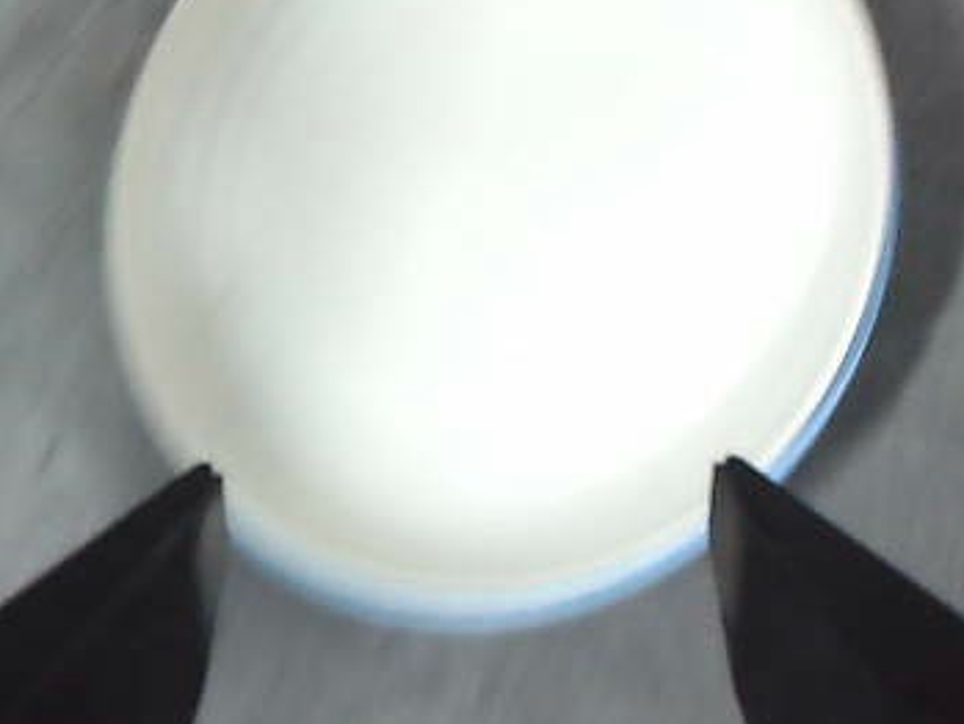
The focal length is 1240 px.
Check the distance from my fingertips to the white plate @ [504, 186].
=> 0.206 meters
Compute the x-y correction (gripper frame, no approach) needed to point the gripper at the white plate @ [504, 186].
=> 0.011 meters right / 0.042 meters down
